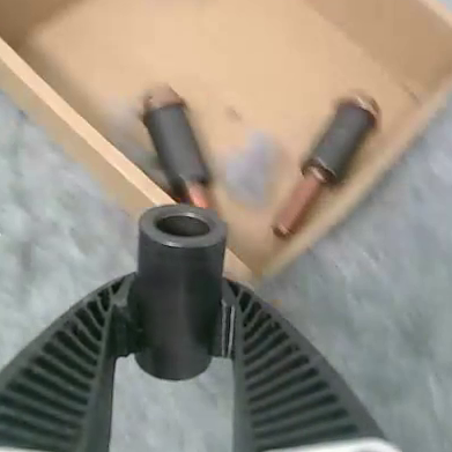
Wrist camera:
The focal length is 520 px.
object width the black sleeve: 2 cm.
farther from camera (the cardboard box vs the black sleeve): The cardboard box.
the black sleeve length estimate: 4 cm.
